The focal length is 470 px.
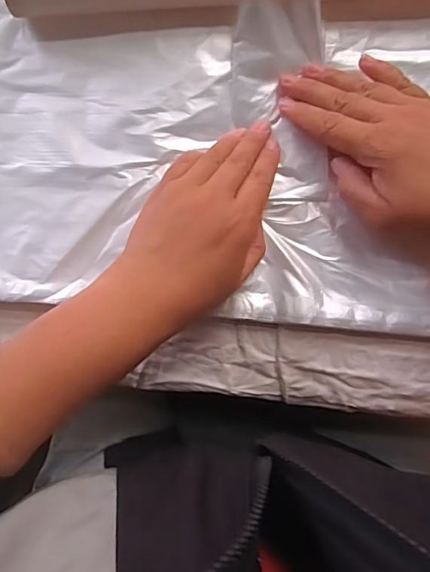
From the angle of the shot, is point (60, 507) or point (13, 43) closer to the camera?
point (60, 507)

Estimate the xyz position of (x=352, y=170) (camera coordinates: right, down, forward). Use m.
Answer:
(0.085, -0.074, 0.299)

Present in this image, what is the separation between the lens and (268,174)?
294 millimetres

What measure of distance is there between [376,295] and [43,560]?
23.5 cm

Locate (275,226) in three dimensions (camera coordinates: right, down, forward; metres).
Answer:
(0.039, -0.042, 0.318)

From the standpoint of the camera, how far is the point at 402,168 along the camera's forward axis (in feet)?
0.895

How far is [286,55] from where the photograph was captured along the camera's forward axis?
0.306m

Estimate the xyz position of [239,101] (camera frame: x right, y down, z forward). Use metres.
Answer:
(0.017, -0.129, 0.311)

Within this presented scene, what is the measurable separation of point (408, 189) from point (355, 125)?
0.158 ft

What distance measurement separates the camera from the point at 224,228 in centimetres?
26.7

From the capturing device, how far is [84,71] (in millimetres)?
311

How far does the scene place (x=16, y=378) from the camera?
24.3 centimetres

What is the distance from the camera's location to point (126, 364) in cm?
26.5

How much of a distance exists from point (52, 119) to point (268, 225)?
171mm

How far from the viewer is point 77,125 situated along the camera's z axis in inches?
12.24

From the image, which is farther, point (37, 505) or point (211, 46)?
point (211, 46)

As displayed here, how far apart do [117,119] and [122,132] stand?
1.0cm

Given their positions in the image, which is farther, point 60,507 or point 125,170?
point 125,170

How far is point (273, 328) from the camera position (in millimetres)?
331

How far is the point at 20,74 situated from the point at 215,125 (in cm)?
15.1

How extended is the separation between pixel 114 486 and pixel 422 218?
0.729ft
